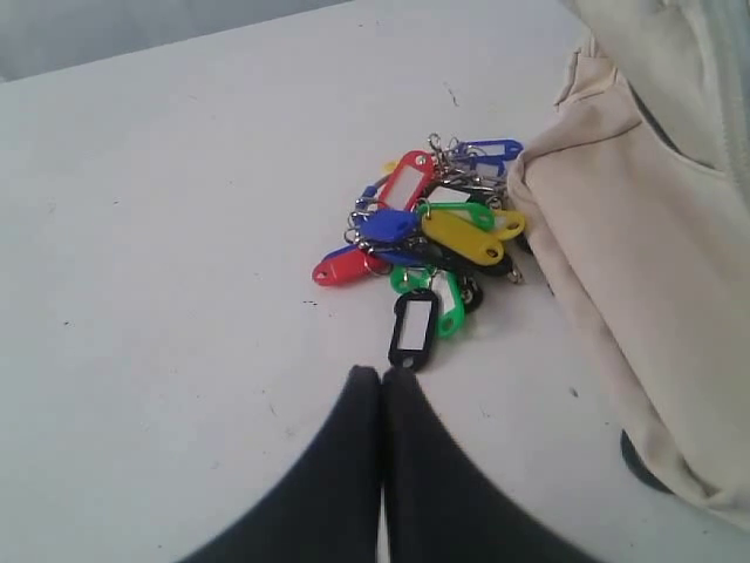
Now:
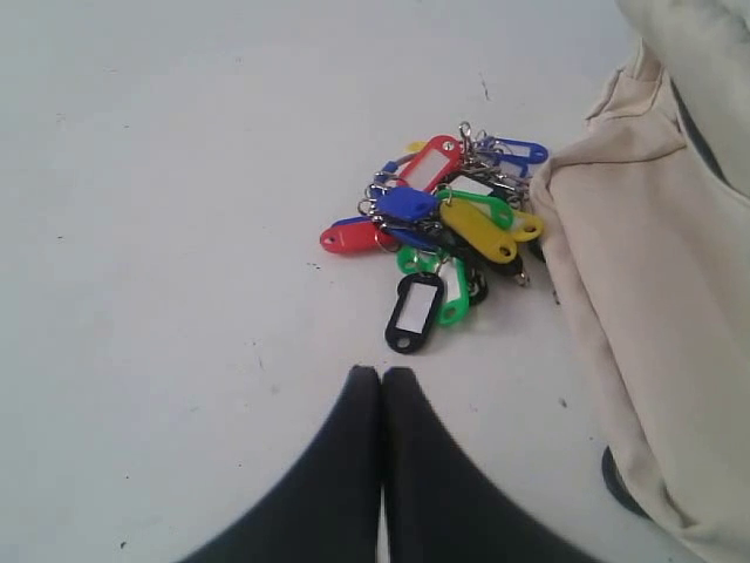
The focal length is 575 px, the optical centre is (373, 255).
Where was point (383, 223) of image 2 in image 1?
[370, 248]
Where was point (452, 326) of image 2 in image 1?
[453, 337]
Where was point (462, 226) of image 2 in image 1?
[445, 237]
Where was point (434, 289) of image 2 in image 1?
[429, 303]
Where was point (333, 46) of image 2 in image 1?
[300, 84]
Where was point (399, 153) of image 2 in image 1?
[376, 175]
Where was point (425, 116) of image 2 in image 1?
[398, 134]
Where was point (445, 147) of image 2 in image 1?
[418, 161]
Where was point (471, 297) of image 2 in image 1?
[466, 304]
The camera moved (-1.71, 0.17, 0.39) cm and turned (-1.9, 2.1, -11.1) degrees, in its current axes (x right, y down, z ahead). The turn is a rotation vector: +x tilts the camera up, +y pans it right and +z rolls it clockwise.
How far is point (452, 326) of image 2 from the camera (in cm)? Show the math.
Match in image 1: (453, 337)
Lens distortion: small
Corrected for the turn = (453, 337) rotated by (1.9, -2.1, 11.1) degrees = (416, 329)
Parallax in x = 416 - 452 = -36 px
Pixels from centre = 416 - 373 = 43 px
Depth = (focal length * move right - pixels from centre * move ahead) / parallax = (575 * (-1.71) - 43 * 0.39) / (-36) = (-983.25 - 16.77) / (-36) = -1000.02 / (-36) = 27.8 cm
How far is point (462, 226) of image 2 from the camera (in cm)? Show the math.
Match in image 1: (445, 237)
Lens distortion: small
Corrected for the turn = (445, 237) rotated by (1.9, -2.1, 11.1) degrees = (428, 230)
Parallax in x = 428 - 462 = -34 px
Pixels from centre = 428 - 373 = 55 px
Depth = (focal length * move right - pixels from centre * move ahead) / parallax = (575 * (-1.71) - 55 * 0.39) / (-34) = (-983.25 - 21.45) / (-34) = -1004.7 / (-34) = 29.6 cm
